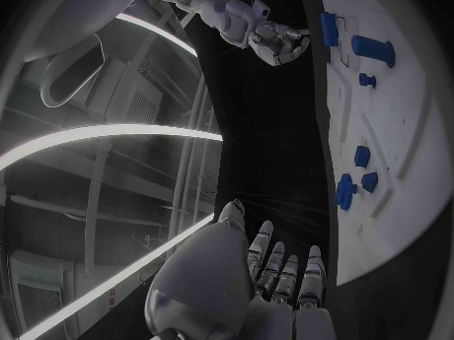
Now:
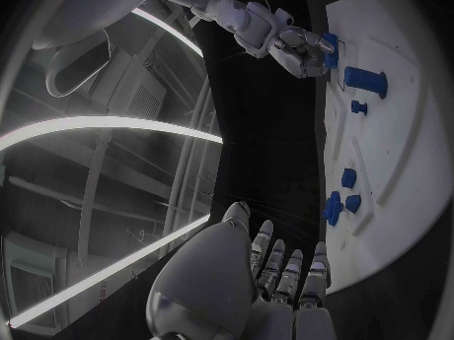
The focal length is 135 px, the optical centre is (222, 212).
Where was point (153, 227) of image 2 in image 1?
[158, 231]
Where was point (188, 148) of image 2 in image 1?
[188, 149]
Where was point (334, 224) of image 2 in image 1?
[346, 208]
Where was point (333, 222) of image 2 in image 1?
[345, 206]
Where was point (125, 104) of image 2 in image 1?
[123, 112]
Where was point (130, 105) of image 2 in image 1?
[127, 112]
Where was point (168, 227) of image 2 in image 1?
[173, 230]
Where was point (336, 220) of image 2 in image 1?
[348, 204]
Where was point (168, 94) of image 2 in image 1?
[164, 97]
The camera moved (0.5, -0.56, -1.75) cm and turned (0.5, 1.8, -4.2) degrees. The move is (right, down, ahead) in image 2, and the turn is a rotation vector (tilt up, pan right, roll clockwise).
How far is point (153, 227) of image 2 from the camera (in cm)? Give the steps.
Match in image 1: (158, 231)
Lens distortion: too large to triangulate
Depth by eye ≈ 244.6 cm
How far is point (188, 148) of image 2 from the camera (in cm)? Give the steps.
Match in image 1: (188, 149)
Lens distortion: too large to triangulate
Depth by eye ≈ 226.2 cm
